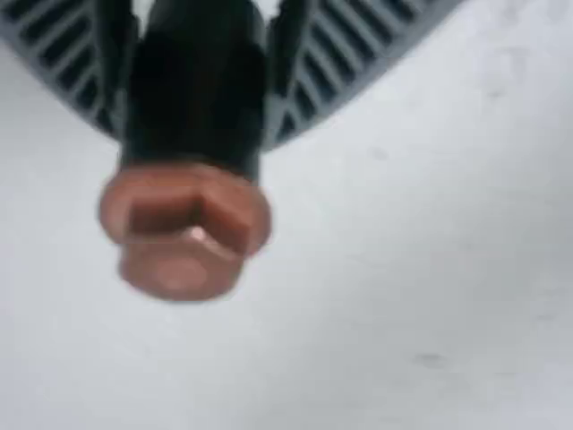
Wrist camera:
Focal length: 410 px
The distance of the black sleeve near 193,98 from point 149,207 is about 3.0 centimeters.
